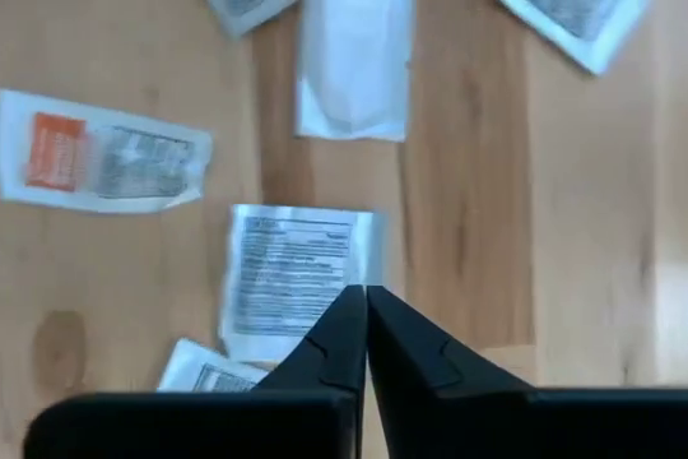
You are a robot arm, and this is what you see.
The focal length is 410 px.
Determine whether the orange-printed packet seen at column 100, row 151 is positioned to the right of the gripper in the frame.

No.

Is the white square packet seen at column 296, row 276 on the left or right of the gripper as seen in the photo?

left

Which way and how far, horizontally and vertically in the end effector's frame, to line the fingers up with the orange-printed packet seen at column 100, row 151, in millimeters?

left: 80, up: 34

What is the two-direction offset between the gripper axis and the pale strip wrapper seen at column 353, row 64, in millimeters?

left: 3, up: 59

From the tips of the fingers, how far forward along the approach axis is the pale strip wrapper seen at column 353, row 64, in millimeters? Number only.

42

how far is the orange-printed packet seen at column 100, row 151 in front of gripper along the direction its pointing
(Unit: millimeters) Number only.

28

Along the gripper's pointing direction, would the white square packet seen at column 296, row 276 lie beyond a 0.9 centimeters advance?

Yes.

